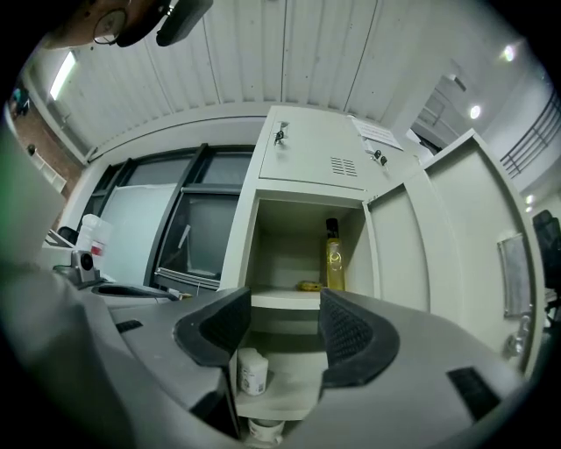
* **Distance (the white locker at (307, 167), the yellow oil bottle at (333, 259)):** 9.3 inches
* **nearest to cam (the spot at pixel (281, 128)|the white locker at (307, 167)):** The white locker at (307, 167)
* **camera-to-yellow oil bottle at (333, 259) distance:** 12.3 inches
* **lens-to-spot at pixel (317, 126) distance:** 15.5 inches
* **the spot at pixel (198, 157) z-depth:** 50.8 inches
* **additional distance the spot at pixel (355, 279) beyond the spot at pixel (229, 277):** 4.1 inches
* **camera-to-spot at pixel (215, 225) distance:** 45.9 inches
